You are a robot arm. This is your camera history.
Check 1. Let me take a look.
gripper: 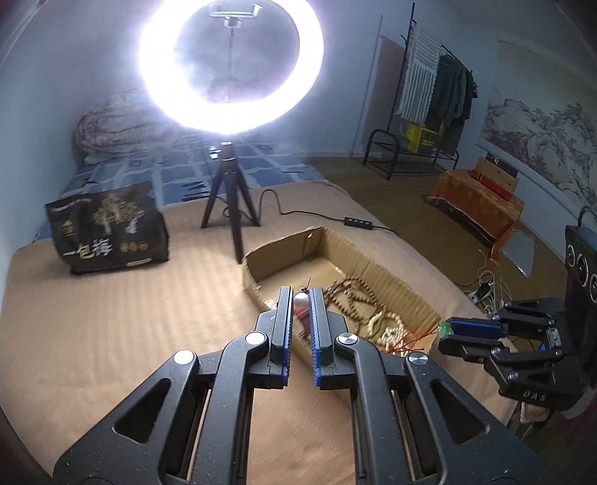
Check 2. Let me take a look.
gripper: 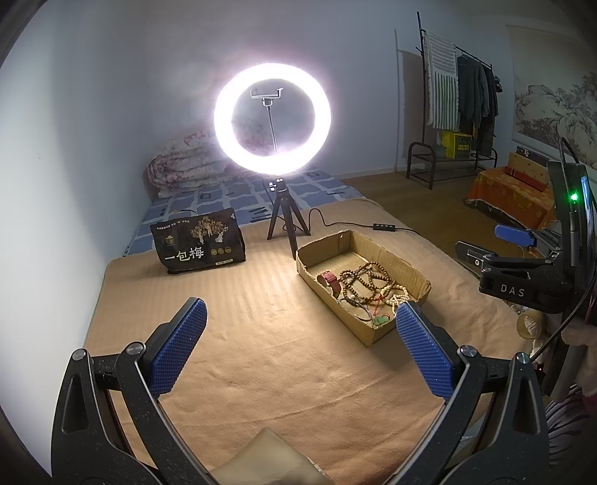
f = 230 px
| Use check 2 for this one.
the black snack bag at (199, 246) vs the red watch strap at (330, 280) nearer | red watch strap |
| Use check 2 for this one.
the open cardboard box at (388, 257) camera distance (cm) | 48.2 |
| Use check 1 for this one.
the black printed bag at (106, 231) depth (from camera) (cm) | 28.3 |
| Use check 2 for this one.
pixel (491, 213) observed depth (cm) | 128.8 |
